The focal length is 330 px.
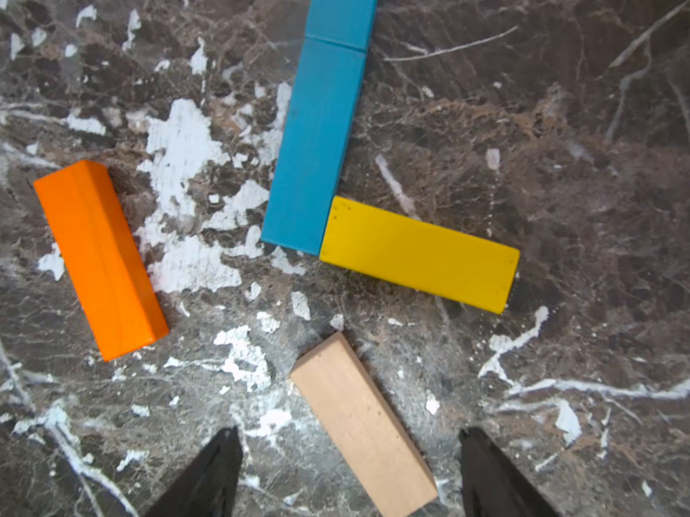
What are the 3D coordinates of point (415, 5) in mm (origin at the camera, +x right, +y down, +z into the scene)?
(34, -116, 163)

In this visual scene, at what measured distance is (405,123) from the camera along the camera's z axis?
167 millimetres

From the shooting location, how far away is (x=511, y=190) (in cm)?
16.8

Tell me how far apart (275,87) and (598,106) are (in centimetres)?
16.0

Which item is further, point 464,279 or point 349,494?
point 349,494

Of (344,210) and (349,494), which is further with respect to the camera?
(349,494)

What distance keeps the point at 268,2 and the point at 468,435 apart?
193 mm

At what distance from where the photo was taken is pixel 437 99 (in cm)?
16.6

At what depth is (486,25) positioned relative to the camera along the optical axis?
16.2 cm

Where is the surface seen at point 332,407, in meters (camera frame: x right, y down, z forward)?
(-0.006, 0.068, 0.164)

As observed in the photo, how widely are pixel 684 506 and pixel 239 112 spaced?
303 mm

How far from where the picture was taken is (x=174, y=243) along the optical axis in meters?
0.177

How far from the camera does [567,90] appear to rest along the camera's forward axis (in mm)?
163

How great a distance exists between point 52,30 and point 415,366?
246 mm

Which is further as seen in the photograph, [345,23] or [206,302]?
[206,302]

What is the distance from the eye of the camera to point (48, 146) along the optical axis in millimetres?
175

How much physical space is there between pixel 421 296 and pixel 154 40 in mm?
182

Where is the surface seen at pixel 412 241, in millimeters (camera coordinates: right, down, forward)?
(32, -8, 156)

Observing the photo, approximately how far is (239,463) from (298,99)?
5.34 inches

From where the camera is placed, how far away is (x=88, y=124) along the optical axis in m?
0.174

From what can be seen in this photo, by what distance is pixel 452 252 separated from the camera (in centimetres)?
15.6
